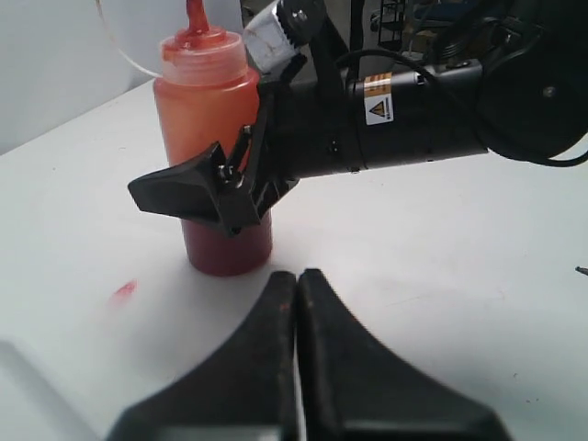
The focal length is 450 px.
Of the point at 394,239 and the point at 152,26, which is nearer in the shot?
the point at 394,239

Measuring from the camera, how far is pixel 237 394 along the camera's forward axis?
2.51 inches

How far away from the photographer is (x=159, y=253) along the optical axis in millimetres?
377

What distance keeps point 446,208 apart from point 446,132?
19.3cm

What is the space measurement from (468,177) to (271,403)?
0.45 meters

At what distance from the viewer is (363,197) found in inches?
17.28

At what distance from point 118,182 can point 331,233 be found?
0.24 meters

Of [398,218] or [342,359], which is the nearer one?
[342,359]

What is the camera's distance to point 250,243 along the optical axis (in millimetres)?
339

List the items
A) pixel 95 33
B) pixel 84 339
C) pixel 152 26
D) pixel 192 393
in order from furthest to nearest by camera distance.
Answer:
pixel 152 26
pixel 95 33
pixel 84 339
pixel 192 393

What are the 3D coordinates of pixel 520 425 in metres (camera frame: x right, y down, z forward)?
(0.122, 0.120, 0.244)

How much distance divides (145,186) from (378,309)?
176mm

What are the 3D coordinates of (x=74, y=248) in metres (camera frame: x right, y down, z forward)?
(-0.184, 0.041, 0.385)

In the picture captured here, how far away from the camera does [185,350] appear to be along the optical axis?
0.957 feet

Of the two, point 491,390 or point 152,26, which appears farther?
point 152,26

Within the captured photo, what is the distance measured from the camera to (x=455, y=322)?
1.002 feet

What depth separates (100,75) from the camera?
66.7 centimetres

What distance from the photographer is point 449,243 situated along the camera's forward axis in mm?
375

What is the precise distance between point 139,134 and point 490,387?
0.48 m

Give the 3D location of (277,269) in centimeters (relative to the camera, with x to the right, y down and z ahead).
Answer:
(-1.1, 5.4, 35.5)

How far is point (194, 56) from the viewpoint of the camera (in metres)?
0.26

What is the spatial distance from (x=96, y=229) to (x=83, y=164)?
13.9cm

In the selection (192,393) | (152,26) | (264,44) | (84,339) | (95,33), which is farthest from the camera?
(152,26)
